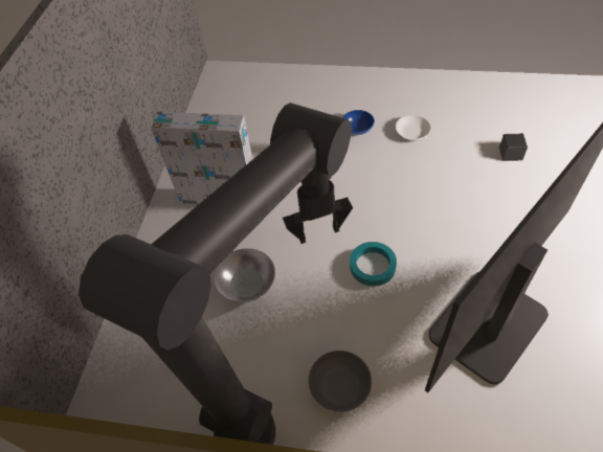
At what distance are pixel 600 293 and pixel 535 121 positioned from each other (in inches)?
20.90

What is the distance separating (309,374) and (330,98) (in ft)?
2.778

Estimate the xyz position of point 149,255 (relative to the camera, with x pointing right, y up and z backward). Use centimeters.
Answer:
(-14.8, -2.9, -52.6)

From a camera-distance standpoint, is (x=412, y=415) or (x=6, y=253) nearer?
(x=6, y=253)

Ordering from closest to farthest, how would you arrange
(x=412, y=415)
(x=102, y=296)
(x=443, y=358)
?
1. (x=102, y=296)
2. (x=443, y=358)
3. (x=412, y=415)

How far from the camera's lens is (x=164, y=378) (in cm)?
111.4

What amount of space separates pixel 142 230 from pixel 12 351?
49.4cm

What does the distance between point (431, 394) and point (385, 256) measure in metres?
0.326

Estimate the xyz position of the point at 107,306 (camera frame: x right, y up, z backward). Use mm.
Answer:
(-185, -76, -516)

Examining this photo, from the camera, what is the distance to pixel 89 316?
114.2 centimetres

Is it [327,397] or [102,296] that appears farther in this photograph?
[327,397]

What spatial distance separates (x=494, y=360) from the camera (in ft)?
3.553

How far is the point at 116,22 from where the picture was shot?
115.6 centimetres

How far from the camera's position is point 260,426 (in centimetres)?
93.0

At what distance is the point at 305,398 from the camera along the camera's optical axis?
1.072 m

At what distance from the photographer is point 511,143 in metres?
1.370

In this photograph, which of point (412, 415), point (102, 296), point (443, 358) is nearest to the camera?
point (102, 296)

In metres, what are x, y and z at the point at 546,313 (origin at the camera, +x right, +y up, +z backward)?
(0.511, -0.182, -1.136)

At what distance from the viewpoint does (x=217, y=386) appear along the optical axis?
0.730 metres

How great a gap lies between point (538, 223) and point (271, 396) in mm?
594

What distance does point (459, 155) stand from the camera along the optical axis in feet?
4.682

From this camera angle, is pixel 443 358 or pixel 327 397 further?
pixel 327 397

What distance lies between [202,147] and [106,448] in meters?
0.635
